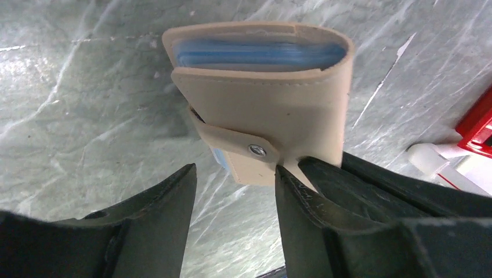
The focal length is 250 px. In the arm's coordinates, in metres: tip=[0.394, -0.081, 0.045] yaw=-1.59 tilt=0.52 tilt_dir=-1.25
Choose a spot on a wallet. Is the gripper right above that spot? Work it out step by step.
Wallet: pixel (267, 114)
Going straight down, the gripper lands at: (231, 164)
Offset right in the image ≈ 0.005 m
Offset up in the image ≈ 0.051 m
Image right, in the arm's axes = (cos(yaw), sin(yaw)) = (cos(-1.59), sin(-1.59)) = (-0.019, -1.000)
Image up, in the arm's axes = (-sin(yaw), cos(yaw)) = (1.000, -0.019)
Move = offset right × image right + offset up × image up = 0.005 × (-0.019, -1.000) + 0.051 × (1.000, -0.019) = (0.051, -0.006) m
Goal = tip + move = (0.394, -0.081) + (0.051, -0.006) = (0.445, -0.087) m
Length of the move = √(0.051² + (-0.006)²) = 0.051 m
Lined up (within 0.02 m)? 0.051 ≥ 0.02, so no
